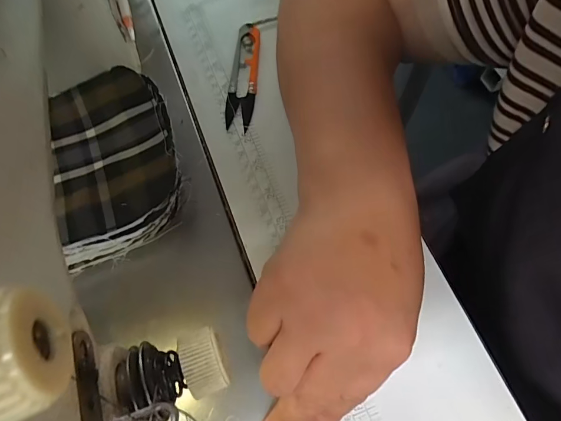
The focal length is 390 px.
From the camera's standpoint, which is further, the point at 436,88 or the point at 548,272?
the point at 436,88

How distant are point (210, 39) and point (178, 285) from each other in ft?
0.695

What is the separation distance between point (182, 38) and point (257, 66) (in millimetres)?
74

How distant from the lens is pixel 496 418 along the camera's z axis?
227mm

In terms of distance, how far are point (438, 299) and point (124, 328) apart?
0.651ft

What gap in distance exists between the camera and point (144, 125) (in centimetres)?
26.9

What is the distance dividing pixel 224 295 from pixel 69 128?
161mm

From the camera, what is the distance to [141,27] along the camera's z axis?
0.340m

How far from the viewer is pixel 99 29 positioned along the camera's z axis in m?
0.270

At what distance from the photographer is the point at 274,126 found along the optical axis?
0.292 meters

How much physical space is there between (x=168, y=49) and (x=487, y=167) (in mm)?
274

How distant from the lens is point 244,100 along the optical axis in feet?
1.011

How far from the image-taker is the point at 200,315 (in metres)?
0.253

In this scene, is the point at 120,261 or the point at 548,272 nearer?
the point at 548,272

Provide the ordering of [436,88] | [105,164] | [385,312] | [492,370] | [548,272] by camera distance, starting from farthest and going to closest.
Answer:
1. [436,88]
2. [105,164]
3. [492,370]
4. [548,272]
5. [385,312]

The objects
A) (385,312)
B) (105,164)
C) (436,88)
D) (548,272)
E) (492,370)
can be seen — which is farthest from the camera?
(436,88)

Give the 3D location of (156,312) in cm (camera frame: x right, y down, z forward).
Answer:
(-8.0, 6.6, 25.1)

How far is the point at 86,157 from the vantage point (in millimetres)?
267

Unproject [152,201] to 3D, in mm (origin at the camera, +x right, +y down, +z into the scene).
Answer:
(-80, -6, 242)

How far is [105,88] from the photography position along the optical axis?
276mm

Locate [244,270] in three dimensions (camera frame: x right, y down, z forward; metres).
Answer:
(-0.024, 0.041, 0.263)

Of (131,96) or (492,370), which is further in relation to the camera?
(131,96)

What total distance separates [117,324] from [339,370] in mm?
144
